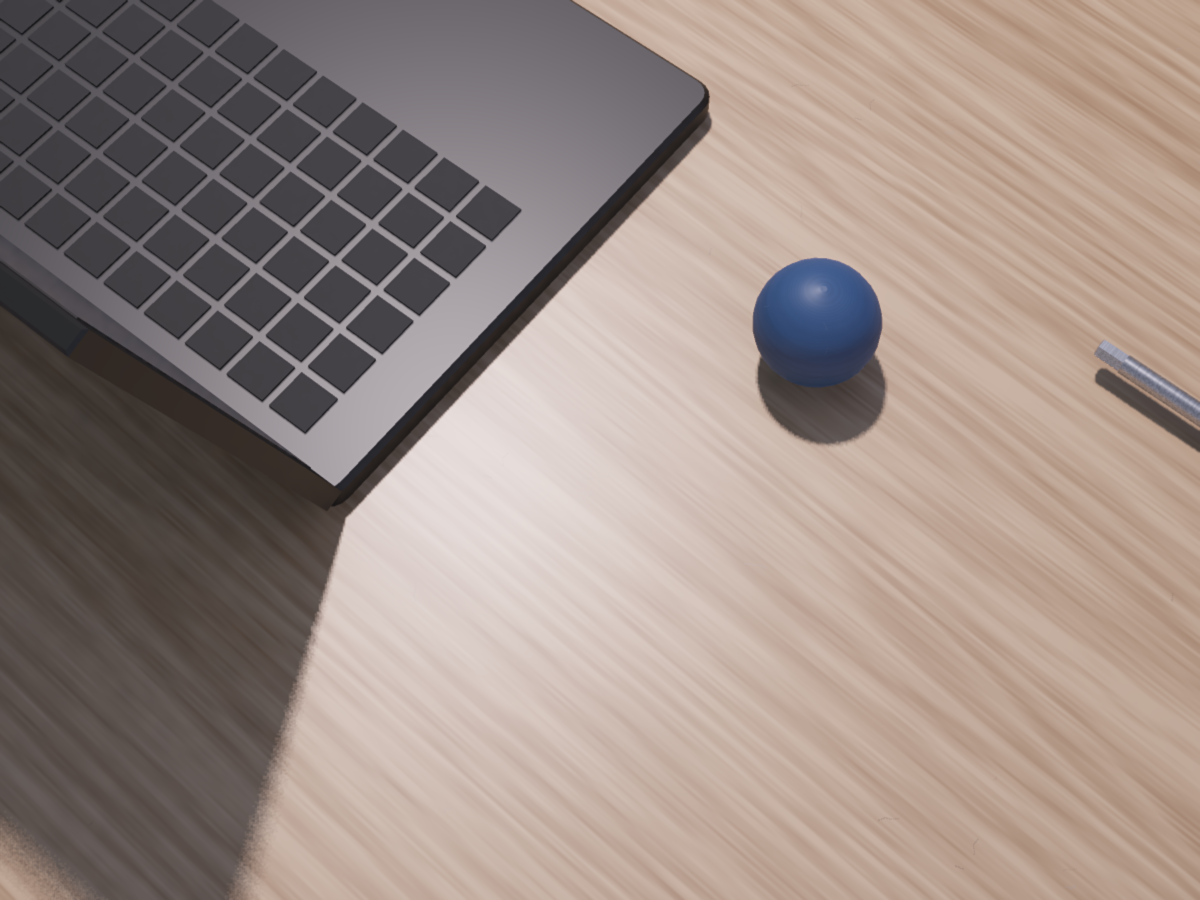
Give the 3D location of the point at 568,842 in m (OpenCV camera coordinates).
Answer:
(-0.009, 0.118, 0.600)

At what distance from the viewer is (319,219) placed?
686mm

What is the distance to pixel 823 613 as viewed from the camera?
0.635m

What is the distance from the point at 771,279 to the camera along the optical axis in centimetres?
65.4

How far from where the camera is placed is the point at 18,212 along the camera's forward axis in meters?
0.687

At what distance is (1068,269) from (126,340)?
328 mm

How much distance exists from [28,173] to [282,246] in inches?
3.74

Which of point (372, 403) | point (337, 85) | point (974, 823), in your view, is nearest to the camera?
point (974, 823)

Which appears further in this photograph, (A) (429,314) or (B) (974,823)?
(A) (429,314)

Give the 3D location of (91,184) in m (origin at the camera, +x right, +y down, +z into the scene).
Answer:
(-0.177, -0.092, 0.692)

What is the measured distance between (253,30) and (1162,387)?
0.344m

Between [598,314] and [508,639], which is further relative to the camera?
[598,314]

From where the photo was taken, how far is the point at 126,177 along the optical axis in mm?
695

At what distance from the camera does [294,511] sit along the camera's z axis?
65.0cm

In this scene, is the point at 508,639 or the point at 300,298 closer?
the point at 508,639

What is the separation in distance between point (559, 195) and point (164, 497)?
0.558ft

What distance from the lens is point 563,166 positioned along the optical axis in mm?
698

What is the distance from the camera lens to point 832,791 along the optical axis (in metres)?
0.608

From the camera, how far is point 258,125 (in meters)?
0.704

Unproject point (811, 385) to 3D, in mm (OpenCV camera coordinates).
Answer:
(70, -21, 654)

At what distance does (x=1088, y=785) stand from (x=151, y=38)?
1.366ft

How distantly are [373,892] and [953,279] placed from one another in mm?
287

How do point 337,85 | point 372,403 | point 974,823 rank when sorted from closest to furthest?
point 974,823 → point 372,403 → point 337,85
